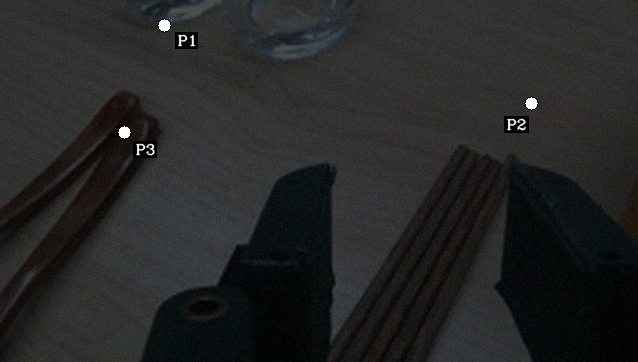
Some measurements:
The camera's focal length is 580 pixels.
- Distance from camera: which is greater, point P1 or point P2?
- Point P1.
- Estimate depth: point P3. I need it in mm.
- Approx. 255 mm.
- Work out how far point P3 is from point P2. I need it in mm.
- Approx. 173 mm.
